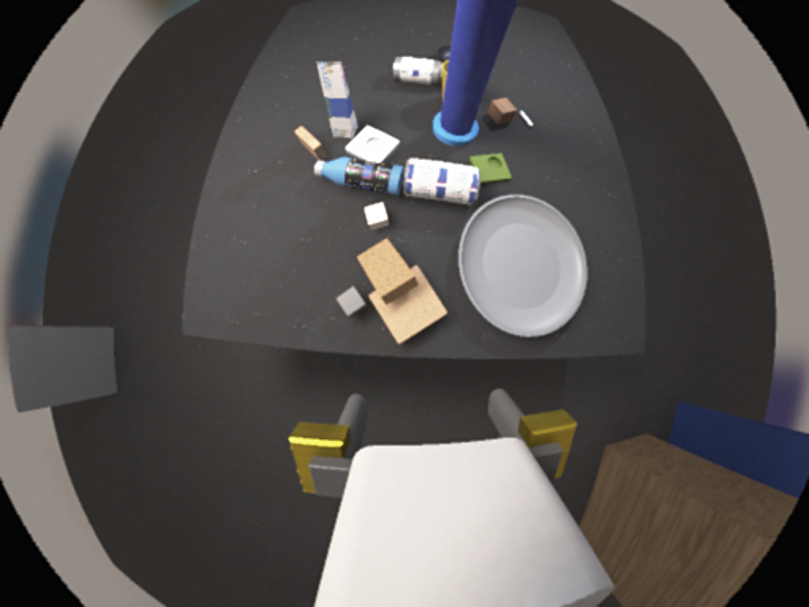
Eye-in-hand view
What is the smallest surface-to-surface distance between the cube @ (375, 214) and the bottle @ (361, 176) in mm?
around 22 mm
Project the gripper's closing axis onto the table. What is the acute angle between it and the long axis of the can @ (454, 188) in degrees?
around 9°
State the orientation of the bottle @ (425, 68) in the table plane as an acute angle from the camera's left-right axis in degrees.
around 10°
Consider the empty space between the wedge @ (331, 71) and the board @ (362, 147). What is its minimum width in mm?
around 12 mm
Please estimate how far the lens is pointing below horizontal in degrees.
around 86°
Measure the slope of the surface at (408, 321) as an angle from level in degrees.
around 0°
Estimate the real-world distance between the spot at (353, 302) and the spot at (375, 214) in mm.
around 149 mm
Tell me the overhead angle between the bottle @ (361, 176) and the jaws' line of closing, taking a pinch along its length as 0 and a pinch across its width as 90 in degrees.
around 15°
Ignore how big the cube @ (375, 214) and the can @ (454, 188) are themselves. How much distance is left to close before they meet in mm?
around 40 mm
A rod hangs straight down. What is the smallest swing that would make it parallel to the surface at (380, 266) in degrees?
around 61°
